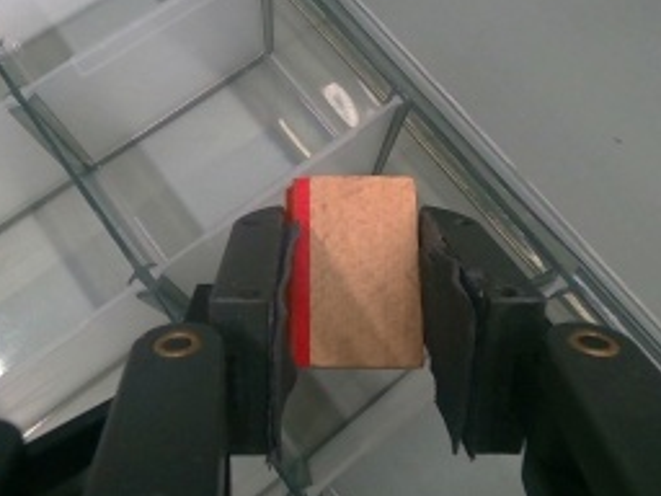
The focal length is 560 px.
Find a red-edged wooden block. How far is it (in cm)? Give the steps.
Pixel: (355, 272)
Opposite edges: (356, 176), (356, 368)
Span in the image = 368 - 176 = 192 px
Real span: about 2.9 cm
Depth = focal length * real span / span in the image = 560 * 2.9 / 192 = 8.5 cm
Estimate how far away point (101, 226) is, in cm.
14.8
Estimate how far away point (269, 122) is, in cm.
16.0
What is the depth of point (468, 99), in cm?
15.8
